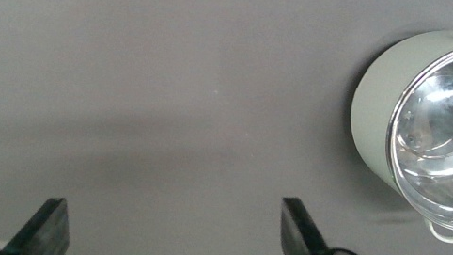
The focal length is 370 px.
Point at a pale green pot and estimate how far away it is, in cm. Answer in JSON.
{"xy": [386, 128], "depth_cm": 45.4}
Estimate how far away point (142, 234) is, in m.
0.626
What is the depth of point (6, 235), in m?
0.631
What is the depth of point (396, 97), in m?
0.456
